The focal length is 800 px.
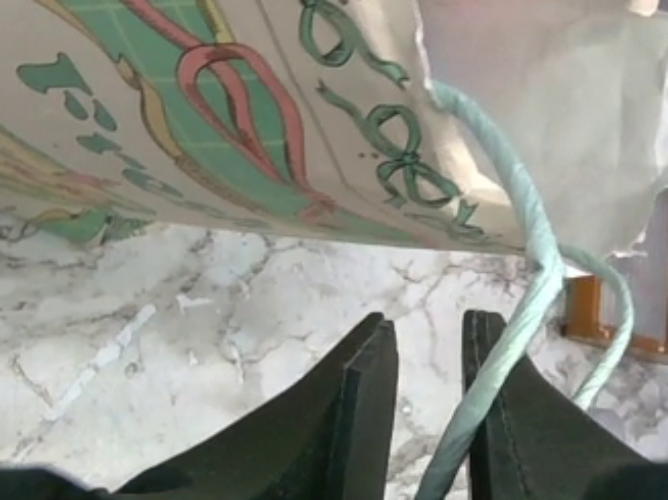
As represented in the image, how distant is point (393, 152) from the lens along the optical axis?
0.465 ft

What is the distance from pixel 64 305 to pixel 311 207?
19.7 cm

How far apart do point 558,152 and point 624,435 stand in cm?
46.5

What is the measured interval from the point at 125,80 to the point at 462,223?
0.239ft

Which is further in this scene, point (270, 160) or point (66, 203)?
point (66, 203)

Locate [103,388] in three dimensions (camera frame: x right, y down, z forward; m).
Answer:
(-0.094, 0.057, 0.354)

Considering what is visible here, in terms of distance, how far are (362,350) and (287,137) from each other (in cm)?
5.2

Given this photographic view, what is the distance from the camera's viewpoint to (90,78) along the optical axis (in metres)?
0.173

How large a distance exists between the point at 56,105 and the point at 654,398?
66.1cm

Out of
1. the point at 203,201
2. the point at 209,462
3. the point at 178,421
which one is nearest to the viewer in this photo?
the point at 209,462

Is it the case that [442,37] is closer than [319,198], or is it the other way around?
[319,198]

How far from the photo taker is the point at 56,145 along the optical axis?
20.9 cm

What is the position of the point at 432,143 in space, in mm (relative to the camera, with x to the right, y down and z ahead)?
(17, -18, 137)

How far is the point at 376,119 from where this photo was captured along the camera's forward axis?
13.7 centimetres

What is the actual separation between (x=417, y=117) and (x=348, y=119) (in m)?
0.014

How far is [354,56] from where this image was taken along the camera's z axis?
130 mm

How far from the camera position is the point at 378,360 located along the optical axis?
0.124 m

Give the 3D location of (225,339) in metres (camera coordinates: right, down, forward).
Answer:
(-0.050, 0.042, 0.396)

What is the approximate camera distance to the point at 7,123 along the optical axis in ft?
0.694

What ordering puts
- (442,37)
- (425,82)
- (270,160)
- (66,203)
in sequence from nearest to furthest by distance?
(425,82)
(270,160)
(66,203)
(442,37)

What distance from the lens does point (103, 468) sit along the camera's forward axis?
353 mm

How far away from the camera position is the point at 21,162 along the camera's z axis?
0.771 feet

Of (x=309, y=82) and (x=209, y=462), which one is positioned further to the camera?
(x=309, y=82)
